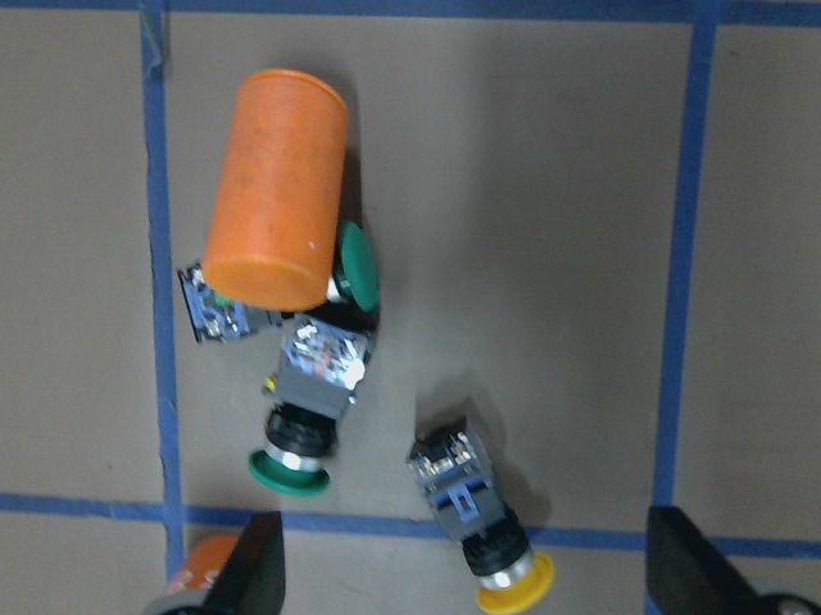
does the orange cylinder located at (272, 236) fall within 3 inches of gripper tips
(A) Yes (B) No
B
